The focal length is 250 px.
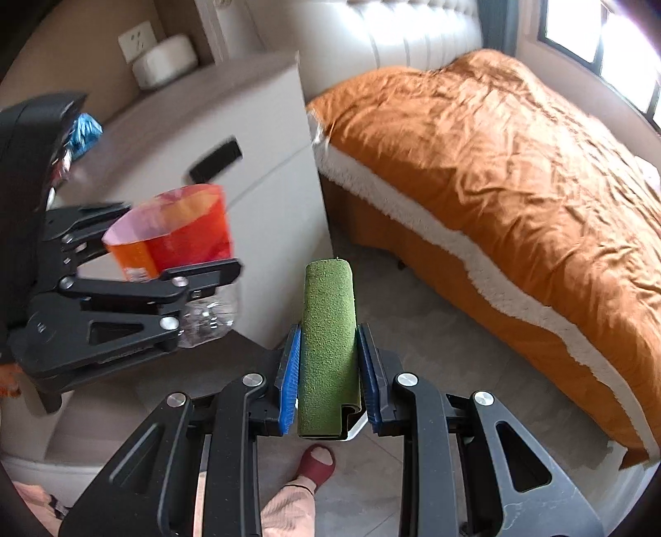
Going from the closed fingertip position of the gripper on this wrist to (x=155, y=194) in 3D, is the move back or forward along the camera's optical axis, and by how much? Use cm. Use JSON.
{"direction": "forward", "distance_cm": 11.1}

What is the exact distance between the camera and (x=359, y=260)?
3.282ft

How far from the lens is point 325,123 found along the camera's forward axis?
1.898 feet

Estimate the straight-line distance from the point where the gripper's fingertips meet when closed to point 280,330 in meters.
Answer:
0.65

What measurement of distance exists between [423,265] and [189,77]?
732mm

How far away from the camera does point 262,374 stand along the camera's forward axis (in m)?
0.08

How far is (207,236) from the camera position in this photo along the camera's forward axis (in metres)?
0.12

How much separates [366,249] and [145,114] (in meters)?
0.90

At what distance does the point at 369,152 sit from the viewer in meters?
0.56

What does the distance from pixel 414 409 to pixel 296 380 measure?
50 millimetres

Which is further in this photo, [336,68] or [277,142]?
[336,68]

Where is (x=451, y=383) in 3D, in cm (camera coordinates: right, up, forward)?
(41.6, -37.9, 72.9)

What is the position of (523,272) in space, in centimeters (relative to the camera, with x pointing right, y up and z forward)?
(40.1, -0.3, 41.2)

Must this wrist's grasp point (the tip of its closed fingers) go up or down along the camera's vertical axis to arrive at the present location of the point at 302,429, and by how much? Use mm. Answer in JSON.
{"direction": "down", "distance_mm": 27}

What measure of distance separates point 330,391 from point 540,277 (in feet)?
1.74

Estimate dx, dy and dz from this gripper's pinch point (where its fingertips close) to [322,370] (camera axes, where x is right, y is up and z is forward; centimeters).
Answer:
(-0.4, -0.5, -2.9)

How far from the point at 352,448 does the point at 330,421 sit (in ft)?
2.56

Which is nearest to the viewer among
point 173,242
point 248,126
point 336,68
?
point 173,242

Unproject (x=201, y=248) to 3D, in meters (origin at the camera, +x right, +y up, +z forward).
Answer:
(-0.067, 0.012, 0.123)

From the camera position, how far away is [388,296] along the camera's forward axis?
0.91m

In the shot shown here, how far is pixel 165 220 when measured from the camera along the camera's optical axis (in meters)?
0.12

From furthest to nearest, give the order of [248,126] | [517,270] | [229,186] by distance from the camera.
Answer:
[517,270] > [229,186] > [248,126]

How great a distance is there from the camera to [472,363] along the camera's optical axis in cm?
74.6

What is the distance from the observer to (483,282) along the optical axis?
0.50 metres

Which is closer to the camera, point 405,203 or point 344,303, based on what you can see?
point 344,303

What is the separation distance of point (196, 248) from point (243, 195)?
0.27 m

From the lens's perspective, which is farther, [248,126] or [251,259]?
[251,259]
